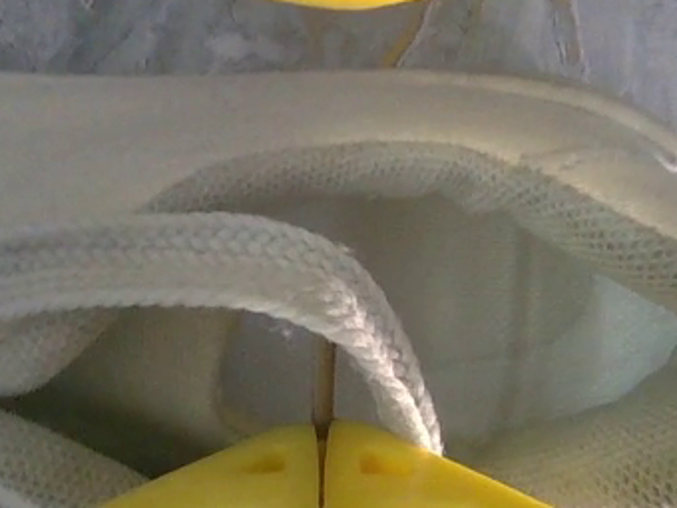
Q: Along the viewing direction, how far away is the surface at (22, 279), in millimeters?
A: 87
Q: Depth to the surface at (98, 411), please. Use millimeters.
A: 101
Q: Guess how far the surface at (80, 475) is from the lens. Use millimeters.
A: 91
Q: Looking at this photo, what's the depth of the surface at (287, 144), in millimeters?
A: 95
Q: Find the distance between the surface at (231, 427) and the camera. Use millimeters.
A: 106
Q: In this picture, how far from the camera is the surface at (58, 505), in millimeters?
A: 91
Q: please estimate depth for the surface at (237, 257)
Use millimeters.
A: 82
